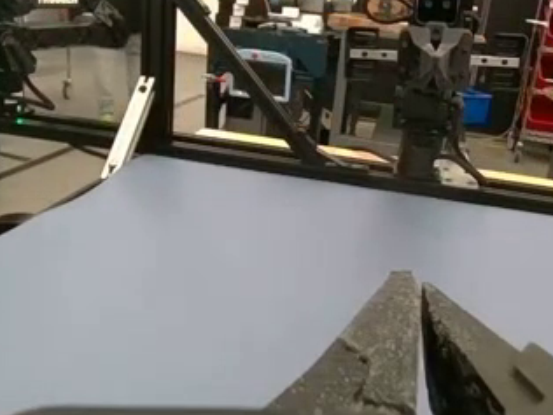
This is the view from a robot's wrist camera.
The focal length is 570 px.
### What's the distance from my viewpoint to point (x=7, y=295) (cm)? Answer in a sentence.
Point (x=7, y=295) sits about 43.1 centimetres away.

### ok so point (x=35, y=9) and point (x=506, y=118), which one is further away from the camera in this shot
Tell me briefly.
Farther: point (x=506, y=118)

### Which sits in front relative to the camera, point (x=382, y=170) or point (x=79, y=347)? Tell me briefly.
point (x=79, y=347)

### Guess how far point (x=438, y=128) is from the lens. (in cm) Tell me briefly.
70.9 centimetres.

### I'd like to know the distance between point (x=438, y=128) and point (x=79, y=347). (in cm) Tell me briefly.
Somewhere around 50.3 centimetres.

### Tell me the distance from the viewpoint to point (x=28, y=153). (in cm) Tell me briefly.
Estimated at 341.1 centimetres.

### I'd like to know the distance between point (x=28, y=153) and point (x=382, y=170). (in cm) Tell me briefly.
Somewhere around 305.8 centimetres.

